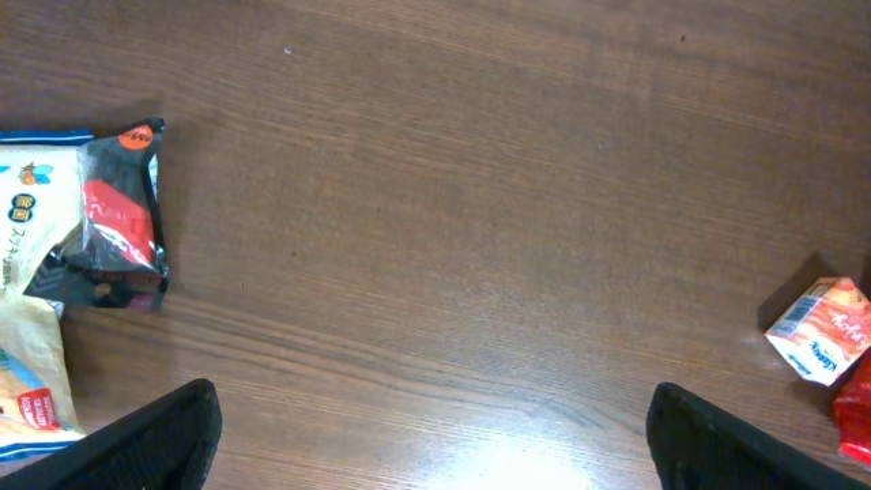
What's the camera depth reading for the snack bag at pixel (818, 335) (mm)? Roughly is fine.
359 mm
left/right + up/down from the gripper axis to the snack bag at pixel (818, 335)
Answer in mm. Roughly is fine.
right 316 mm; down 146 mm
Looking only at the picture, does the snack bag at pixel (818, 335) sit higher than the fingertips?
yes
